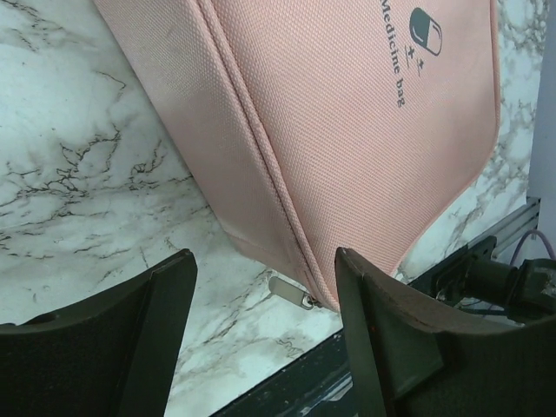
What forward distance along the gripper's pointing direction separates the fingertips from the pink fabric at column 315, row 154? 32 mm
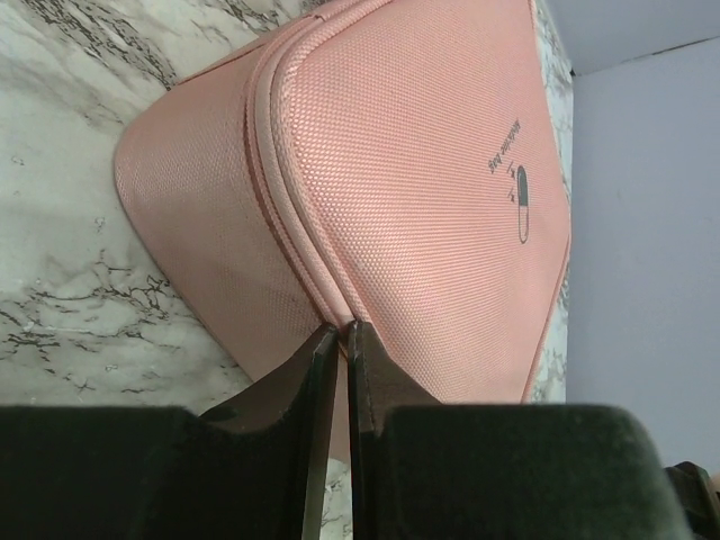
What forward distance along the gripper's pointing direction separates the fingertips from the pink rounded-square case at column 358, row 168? 25 mm
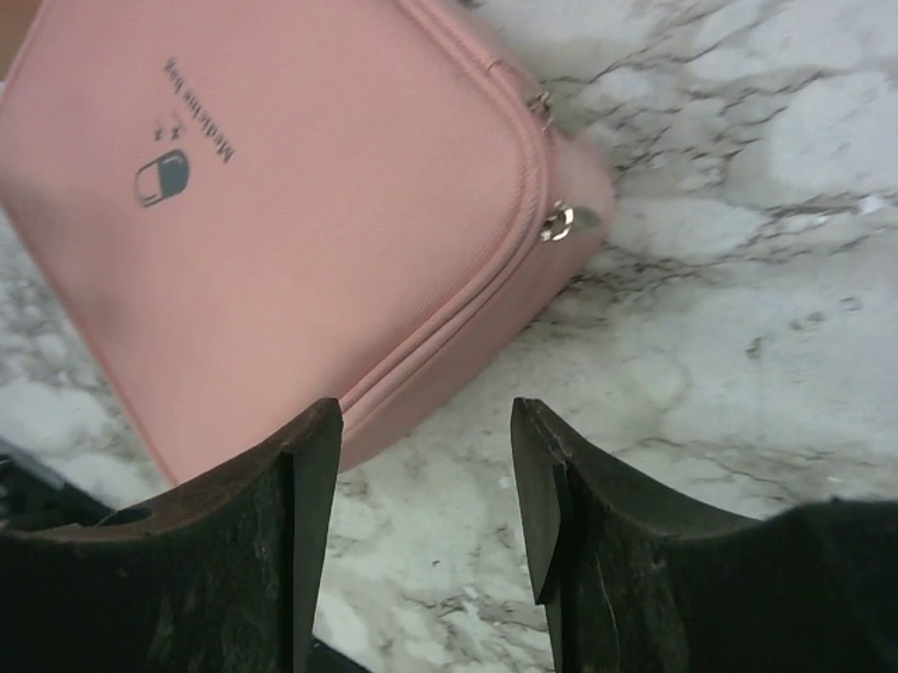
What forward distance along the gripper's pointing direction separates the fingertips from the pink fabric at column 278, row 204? 80 mm
